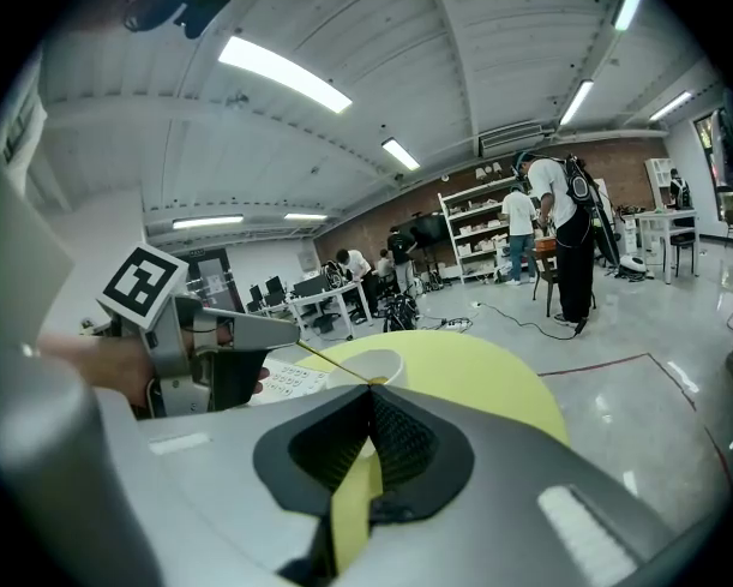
* **sensor-to-pixel (283, 366) distance (centimetres):** 38
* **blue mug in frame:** no
* **camera-to-pixel (494, 391) distance (centimetres):** 21
* **the cup distance from lens (centimetres):** 25
